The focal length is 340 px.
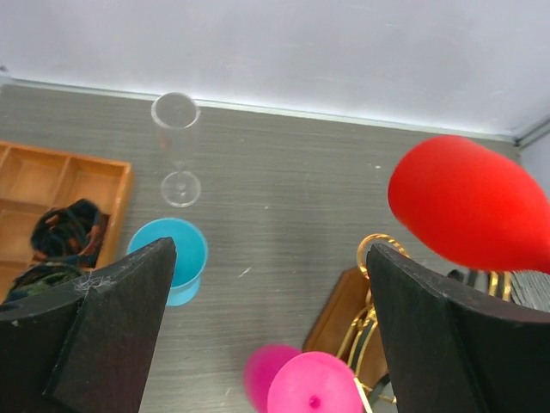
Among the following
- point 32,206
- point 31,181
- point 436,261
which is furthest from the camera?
point 436,261

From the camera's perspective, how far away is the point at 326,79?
2.134ft

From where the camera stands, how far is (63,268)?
0.432 m

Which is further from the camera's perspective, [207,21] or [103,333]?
[207,21]

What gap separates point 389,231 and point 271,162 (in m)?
0.263

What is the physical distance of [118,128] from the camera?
60.2 centimetres

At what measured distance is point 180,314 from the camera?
503 mm

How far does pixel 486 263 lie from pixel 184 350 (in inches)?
16.70

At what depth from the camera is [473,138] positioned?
2.638ft

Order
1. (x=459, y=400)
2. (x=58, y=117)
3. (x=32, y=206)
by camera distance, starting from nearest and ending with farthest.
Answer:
(x=459, y=400) < (x=32, y=206) < (x=58, y=117)

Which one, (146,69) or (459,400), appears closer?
(459,400)

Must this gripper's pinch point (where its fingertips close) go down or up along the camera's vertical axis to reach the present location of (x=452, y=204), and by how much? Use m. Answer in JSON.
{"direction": "up", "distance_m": 0.019}

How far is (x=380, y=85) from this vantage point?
0.672m

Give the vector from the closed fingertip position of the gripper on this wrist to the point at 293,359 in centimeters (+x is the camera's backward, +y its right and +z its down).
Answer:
(-11.8, 1.7, 10.3)

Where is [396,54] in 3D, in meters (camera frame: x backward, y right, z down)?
(-0.605, 0.219, -0.277)

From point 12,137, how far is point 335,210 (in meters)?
0.569

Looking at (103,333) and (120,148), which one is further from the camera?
(120,148)

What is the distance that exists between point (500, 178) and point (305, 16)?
0.447 meters

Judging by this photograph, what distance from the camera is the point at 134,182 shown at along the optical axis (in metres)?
0.568

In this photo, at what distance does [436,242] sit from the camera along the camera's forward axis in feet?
0.701

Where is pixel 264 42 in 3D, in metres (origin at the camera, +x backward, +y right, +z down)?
(-0.570, -0.019, -0.281)

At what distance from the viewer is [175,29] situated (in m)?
0.538

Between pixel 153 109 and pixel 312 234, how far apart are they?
0.340 m

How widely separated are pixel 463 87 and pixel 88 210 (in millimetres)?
730

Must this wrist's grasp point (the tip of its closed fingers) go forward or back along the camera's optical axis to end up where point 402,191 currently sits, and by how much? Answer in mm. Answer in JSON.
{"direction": "forward", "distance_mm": 83}

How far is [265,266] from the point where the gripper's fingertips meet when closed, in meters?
0.421

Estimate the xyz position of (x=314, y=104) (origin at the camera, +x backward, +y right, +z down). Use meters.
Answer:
(-0.713, 0.084, -0.219)
